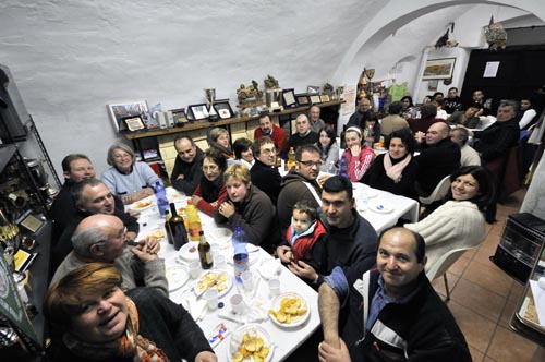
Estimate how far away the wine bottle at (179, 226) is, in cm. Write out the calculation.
Opposite edges: (171, 202), (179, 249)
Real size ≈ 37.1 cm
Size in the image = √((179 − 171)² + (249 − 202)²) = 48 px
Focal length ≈ 240 px
Distance = focal length × real size ÷ size in the image = 240 × 37.1 ÷ 48 = 185.5 cm
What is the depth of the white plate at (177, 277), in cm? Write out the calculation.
Opposite edges: (173, 265), (173, 291)
Real size ≈ 17.4 cm
Size in the image = 291 − 265 = 26 px
Distance = focal length × real size ÷ size in the image = 240 × 17.4 ÷ 26 = 160.6 cm
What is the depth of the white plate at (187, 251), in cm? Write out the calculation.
Opposite edges: (177, 251), (198, 251)
Real size ≈ 15.4 cm
Size in the image = 198 − 177 = 21 px
Distance = focal length × real size ÷ size in the image = 240 × 15.4 ÷ 21 = 176.0 cm
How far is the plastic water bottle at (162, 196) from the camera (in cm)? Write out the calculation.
Opposite edges: (156, 181), (165, 214)
Real size ≈ 34.2 cm
Size in the image = √((165 − 156)² + (214 − 181)²) = 34 px
Distance = focal length × real size ÷ size in the image = 240 × 34.2 ÷ 34 = 241.4 cm
